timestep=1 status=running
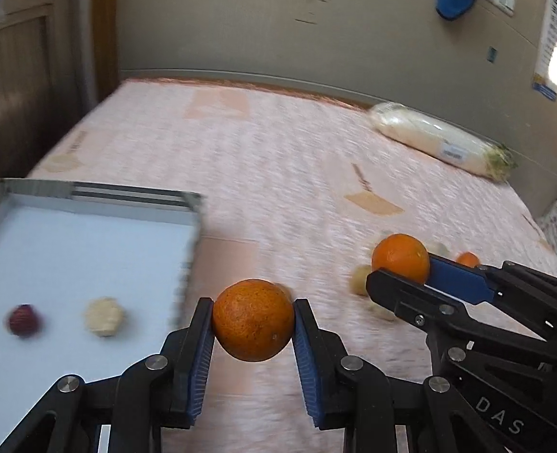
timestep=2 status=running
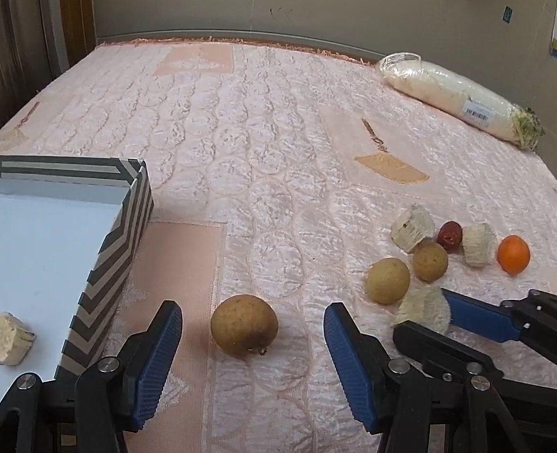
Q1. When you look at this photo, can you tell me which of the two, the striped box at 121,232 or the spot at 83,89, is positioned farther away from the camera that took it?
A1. spot at 83,89

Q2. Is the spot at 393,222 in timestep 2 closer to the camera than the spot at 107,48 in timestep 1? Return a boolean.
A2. true

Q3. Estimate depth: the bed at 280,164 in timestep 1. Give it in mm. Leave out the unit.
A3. 357

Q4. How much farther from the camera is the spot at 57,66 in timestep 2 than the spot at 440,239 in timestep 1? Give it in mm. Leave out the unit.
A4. 112

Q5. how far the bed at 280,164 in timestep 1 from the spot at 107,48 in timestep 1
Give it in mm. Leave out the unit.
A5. 566

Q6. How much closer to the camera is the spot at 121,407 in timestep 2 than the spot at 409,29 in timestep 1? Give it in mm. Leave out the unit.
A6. 521

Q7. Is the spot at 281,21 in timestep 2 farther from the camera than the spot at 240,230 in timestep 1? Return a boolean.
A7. true

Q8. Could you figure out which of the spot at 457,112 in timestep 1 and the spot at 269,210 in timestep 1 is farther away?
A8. spot at 457,112 in timestep 1

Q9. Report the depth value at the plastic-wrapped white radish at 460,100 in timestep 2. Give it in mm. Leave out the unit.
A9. 346

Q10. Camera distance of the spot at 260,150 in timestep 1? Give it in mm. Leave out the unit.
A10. 373

